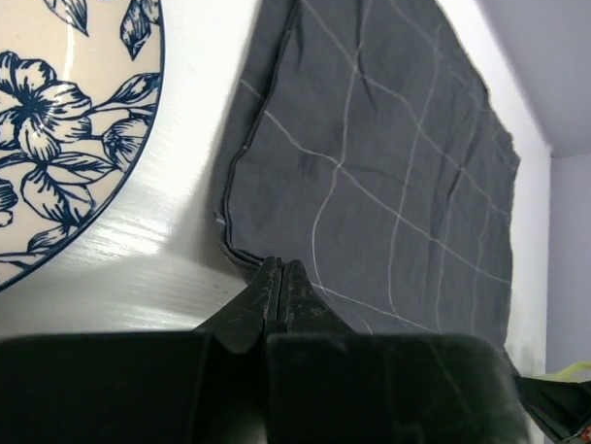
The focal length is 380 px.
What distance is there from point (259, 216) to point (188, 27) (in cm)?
10.5

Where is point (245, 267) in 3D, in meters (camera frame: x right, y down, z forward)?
(-0.027, 0.025, 0.207)

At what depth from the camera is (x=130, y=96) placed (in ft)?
0.50

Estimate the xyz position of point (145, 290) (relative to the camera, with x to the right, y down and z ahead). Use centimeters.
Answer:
(-6.7, 3.1, 17.0)

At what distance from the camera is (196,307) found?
0.19 meters

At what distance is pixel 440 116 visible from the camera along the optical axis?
1.283 feet

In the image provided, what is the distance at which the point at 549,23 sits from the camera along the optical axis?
0.54 m

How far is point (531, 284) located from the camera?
65.0 cm

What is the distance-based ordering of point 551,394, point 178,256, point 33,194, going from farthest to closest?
1. point 551,394
2. point 178,256
3. point 33,194

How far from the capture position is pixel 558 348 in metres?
0.73

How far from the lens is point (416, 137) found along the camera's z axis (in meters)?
0.36

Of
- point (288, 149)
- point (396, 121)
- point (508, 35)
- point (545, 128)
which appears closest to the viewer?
point (288, 149)

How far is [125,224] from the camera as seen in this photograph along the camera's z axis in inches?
6.51

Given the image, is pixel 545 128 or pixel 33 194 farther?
pixel 545 128

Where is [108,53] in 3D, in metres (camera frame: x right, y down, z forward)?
(-0.075, -0.067, 0.151)

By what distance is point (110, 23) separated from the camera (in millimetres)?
152

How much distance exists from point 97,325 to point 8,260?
0.05m

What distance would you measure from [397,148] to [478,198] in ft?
0.65

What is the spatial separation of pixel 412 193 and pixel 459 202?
107 millimetres

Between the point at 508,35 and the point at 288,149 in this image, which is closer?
the point at 288,149

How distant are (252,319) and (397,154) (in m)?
0.27

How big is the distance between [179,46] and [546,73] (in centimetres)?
67.5
